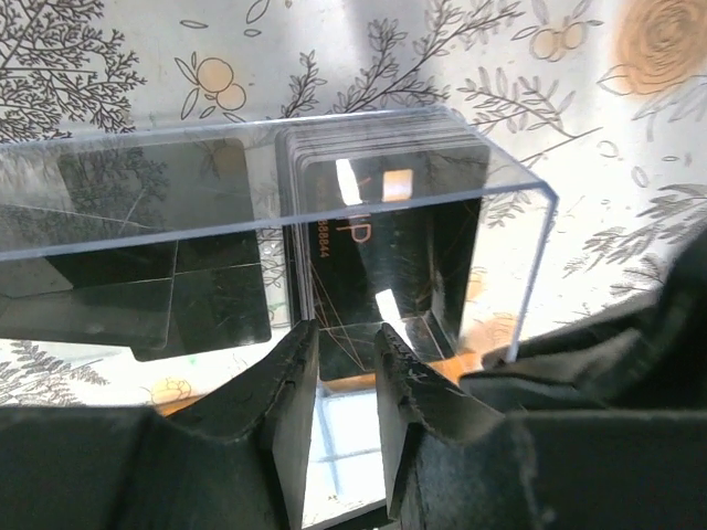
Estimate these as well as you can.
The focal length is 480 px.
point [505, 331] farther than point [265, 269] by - 55 mm.
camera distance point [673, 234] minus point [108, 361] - 31 mm.
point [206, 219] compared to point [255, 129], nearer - Point [206, 219].
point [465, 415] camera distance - 76 mm.
